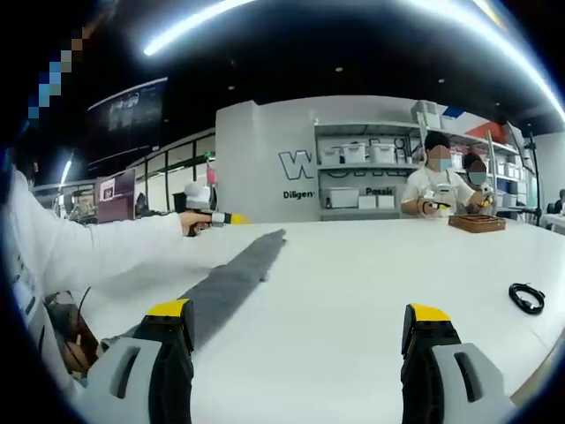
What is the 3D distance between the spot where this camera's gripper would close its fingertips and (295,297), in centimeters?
23.5

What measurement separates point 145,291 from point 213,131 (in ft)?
13.04

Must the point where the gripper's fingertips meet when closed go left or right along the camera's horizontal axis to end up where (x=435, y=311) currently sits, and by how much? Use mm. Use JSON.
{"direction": "right", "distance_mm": 70}

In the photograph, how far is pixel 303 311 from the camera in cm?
29.4

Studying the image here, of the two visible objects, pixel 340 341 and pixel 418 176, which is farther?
pixel 418 176

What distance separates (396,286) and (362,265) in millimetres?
142

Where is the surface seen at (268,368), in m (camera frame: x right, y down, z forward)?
(-0.028, 0.177, 0.170)

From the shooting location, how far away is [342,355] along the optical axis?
0.18 meters

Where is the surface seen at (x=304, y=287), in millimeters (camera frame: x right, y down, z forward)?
(24, 142, 380)

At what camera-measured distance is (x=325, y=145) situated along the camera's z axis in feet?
8.81

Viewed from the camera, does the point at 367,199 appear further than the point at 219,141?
No

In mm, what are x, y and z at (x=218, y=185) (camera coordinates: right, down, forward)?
(-1272, -594, 2998)

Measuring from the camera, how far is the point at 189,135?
3504 mm

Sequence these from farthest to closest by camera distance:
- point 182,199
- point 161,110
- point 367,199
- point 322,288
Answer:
point 182,199
point 367,199
point 161,110
point 322,288

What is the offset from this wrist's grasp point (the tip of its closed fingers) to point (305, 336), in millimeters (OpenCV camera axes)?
(8, 110, 103)

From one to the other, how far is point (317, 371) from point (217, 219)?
42.0 centimetres

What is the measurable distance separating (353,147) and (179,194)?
353.6cm

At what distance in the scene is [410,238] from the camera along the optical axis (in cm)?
64.6

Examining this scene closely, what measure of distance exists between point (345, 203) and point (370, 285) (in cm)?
216.4

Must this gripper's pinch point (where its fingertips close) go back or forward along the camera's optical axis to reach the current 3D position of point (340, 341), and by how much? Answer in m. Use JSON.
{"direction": "forward", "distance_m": 0.084}

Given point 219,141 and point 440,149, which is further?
point 219,141

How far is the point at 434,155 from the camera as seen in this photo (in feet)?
3.30

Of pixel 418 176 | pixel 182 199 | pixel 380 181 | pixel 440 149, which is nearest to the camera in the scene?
pixel 440 149

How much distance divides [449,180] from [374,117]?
1.99m

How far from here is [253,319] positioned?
27.4cm

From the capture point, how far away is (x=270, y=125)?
2.81 m

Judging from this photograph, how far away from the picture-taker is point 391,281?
0.36m
